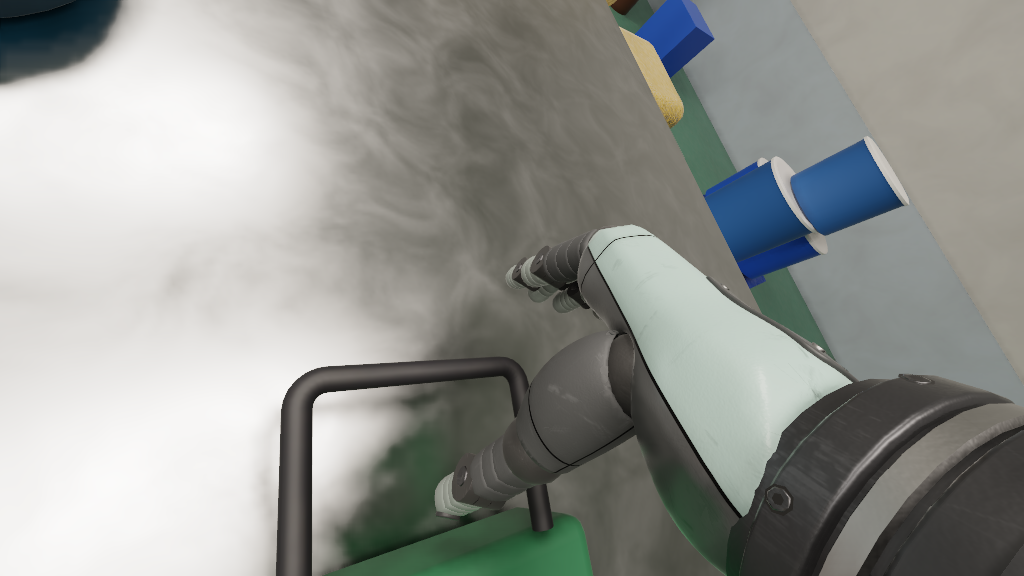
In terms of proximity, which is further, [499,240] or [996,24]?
[996,24]

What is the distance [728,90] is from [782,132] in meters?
0.650

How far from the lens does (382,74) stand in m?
0.298

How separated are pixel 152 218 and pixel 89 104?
0.064 meters

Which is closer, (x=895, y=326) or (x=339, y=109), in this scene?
(x=339, y=109)

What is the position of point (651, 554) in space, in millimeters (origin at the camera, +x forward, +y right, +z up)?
(279, 103, -197)

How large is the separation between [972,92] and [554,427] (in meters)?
4.129

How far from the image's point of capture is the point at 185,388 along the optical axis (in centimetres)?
16.5

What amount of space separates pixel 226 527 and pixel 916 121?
4188 millimetres

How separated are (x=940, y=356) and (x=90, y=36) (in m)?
4.352

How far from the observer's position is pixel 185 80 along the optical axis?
211mm

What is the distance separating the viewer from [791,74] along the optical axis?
10.484 feet

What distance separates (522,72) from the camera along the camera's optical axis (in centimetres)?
41.8

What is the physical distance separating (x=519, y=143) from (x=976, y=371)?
13.503 feet

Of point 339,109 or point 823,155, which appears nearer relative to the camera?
point 339,109

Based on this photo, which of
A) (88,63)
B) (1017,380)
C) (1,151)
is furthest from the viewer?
(1017,380)

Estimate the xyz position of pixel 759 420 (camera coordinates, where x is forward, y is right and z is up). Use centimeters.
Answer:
(6.5, 4.2, -2.3)

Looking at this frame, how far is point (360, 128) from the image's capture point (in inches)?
10.52

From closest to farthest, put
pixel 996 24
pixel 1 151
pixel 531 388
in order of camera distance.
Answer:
pixel 531 388, pixel 1 151, pixel 996 24

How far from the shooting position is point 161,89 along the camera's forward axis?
0.202 meters

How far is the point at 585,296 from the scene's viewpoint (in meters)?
0.127

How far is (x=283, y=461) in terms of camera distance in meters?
0.126

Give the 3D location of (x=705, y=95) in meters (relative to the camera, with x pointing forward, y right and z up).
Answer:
(3.711, 1.904, 1.895)
